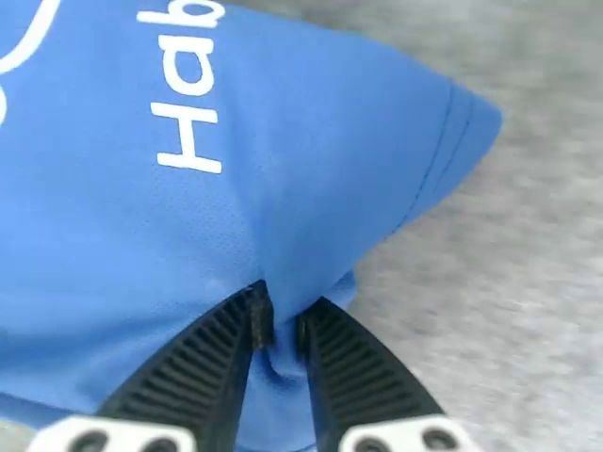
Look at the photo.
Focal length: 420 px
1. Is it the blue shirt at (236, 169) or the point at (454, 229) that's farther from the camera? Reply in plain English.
Depth comparison of the blue shirt at (236, 169) and the point at (454, 229): the farther is the point at (454, 229).
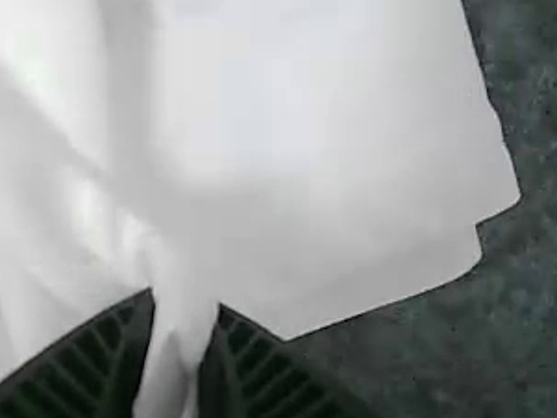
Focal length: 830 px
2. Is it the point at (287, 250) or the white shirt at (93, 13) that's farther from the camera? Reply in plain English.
Depth comparison of the point at (287, 250) and the white shirt at (93, 13): the farther is the point at (287, 250).
